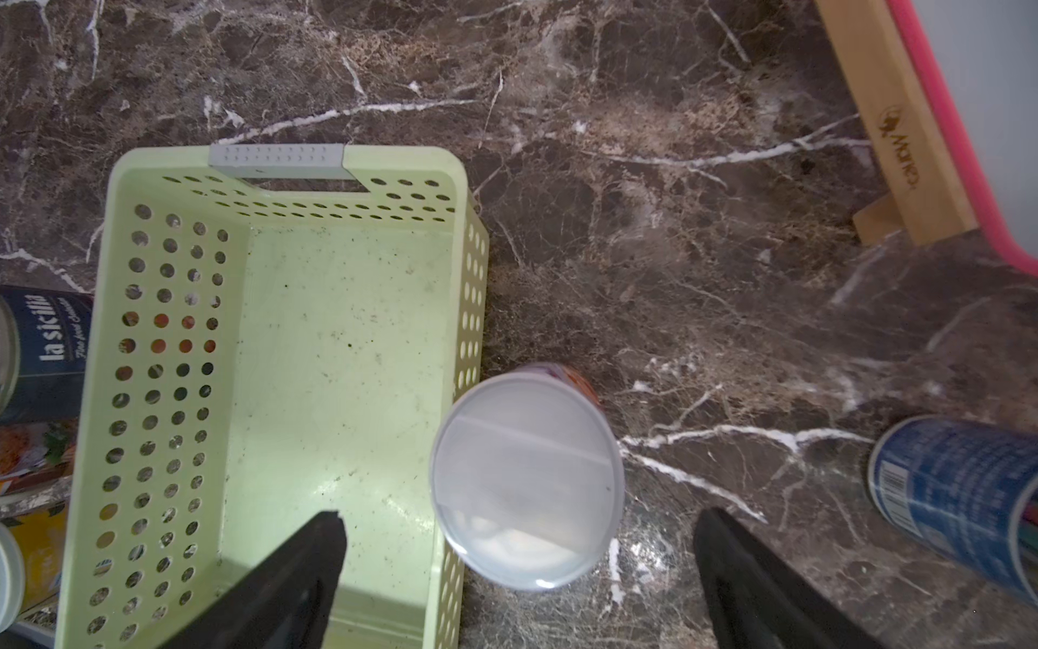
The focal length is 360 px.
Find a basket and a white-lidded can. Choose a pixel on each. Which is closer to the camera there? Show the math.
Basket: at (169, 392), depth ≈ 22.8 cm
White-lidded can: at (528, 478), depth ≈ 12.0 cm
Compare the depths: 12.0 < 22.8
Answer: white-lidded can
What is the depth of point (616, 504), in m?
0.113
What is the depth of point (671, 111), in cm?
23.4
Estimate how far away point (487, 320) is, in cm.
24.9
